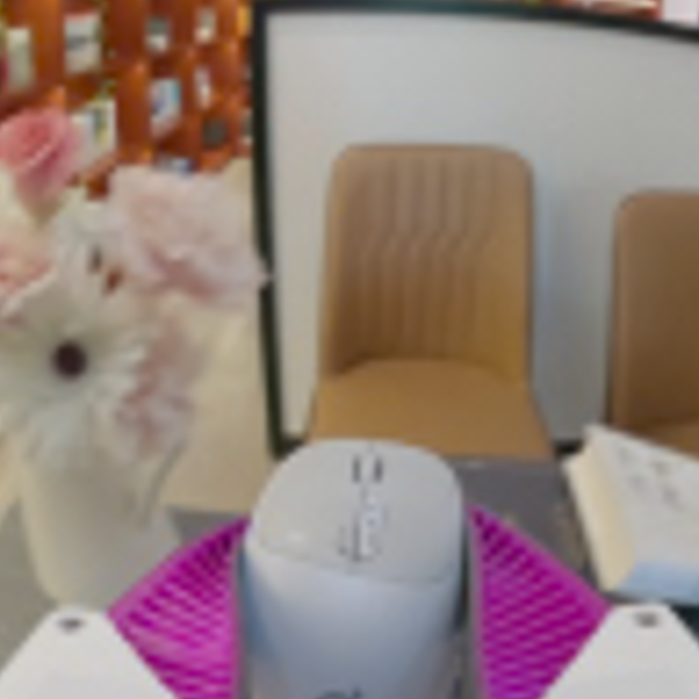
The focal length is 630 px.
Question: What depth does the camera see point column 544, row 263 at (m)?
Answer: The z-distance from the camera to point column 544, row 263 is 1.37 metres.

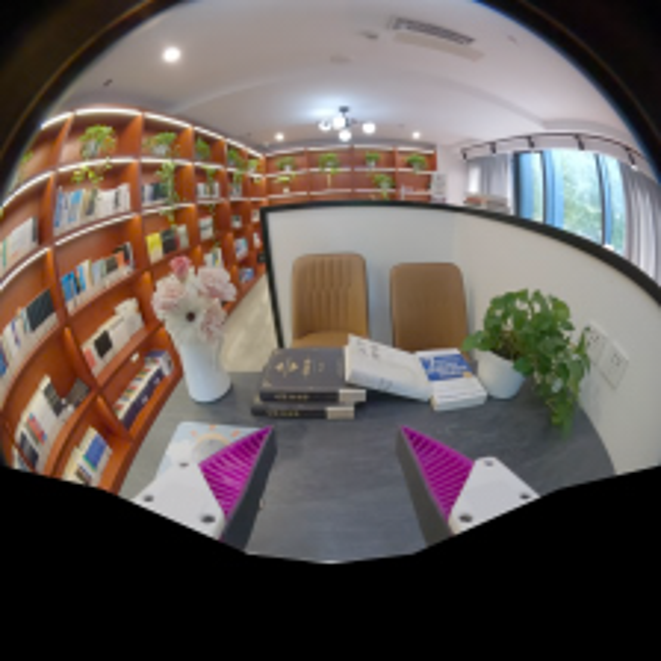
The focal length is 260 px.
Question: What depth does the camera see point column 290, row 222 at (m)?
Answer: The z-distance from the camera to point column 290, row 222 is 1.38 metres.

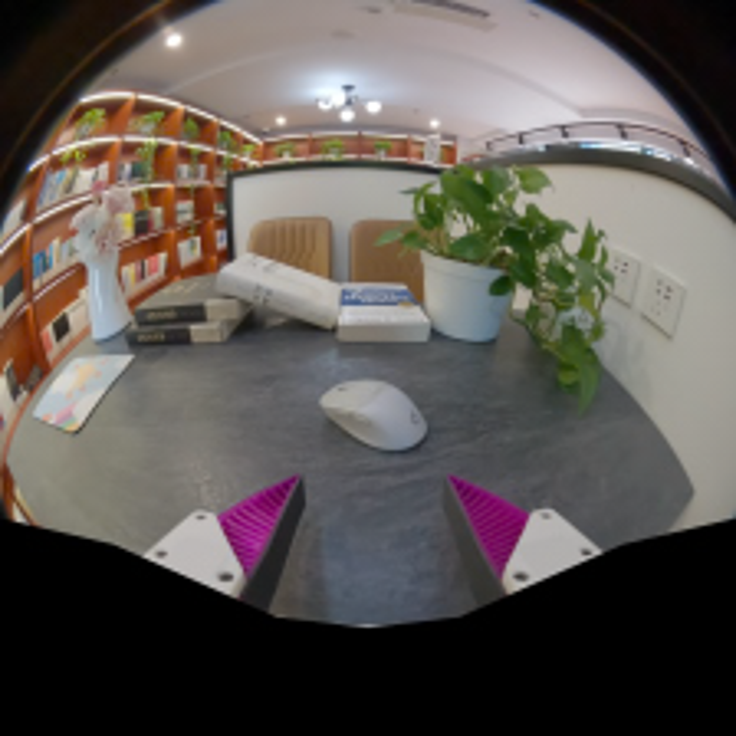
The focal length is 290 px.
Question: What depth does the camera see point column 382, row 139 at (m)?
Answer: The z-distance from the camera to point column 382, row 139 is 3.45 metres.

